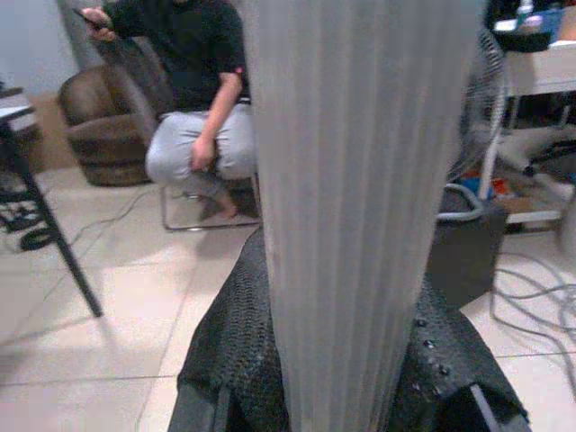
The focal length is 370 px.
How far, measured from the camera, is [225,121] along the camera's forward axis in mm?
1342

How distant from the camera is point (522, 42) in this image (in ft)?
3.12

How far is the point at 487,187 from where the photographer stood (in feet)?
3.92

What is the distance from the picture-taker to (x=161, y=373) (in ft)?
3.15

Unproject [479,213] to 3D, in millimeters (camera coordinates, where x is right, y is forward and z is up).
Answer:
(482, 921, 5)

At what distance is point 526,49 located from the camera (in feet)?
3.12

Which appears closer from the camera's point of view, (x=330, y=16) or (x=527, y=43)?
(x=330, y=16)

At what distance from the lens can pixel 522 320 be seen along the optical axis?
1001mm

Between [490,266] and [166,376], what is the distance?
3.135ft

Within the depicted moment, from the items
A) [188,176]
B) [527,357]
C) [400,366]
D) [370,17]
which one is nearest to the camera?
[370,17]

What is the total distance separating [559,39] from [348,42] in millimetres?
1438

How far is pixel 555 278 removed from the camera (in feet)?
3.68

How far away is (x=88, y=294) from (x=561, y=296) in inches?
55.97

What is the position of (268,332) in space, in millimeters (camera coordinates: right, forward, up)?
(-3, 57, -18)

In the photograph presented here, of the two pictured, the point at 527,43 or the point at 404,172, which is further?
the point at 527,43

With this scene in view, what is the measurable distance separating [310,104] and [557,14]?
1386mm

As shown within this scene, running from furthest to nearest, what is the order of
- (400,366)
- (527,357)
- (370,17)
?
(527,357)
(400,366)
(370,17)

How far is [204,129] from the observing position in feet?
4.36

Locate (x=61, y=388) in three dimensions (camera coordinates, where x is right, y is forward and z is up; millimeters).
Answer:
(-603, 948, -455)

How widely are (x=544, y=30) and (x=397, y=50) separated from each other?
4.474ft

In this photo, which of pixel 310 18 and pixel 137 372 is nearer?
pixel 310 18

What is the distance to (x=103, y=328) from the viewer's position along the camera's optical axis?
3.656 ft
